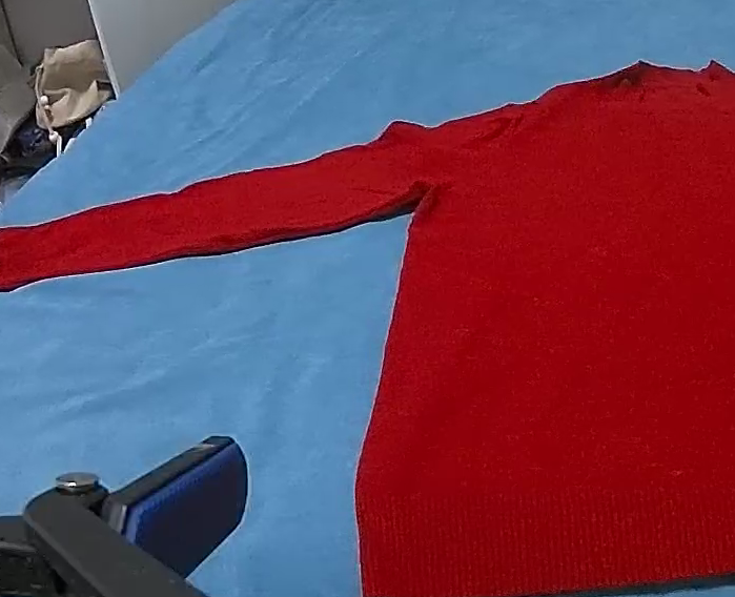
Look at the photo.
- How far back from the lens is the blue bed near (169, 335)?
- 21.2 inches
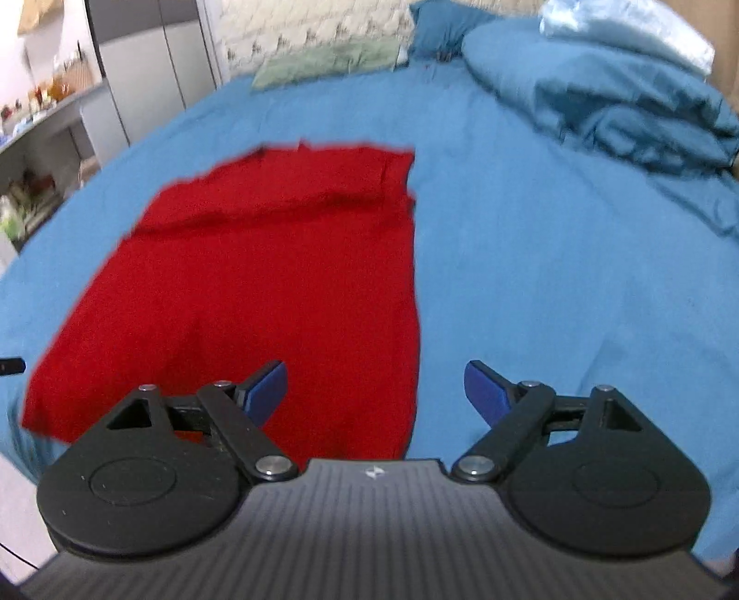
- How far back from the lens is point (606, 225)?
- 13.4 inches
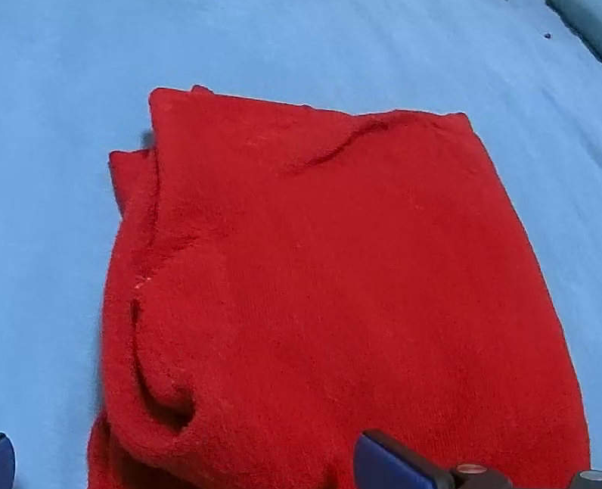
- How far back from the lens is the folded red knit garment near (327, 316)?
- 8.2 inches
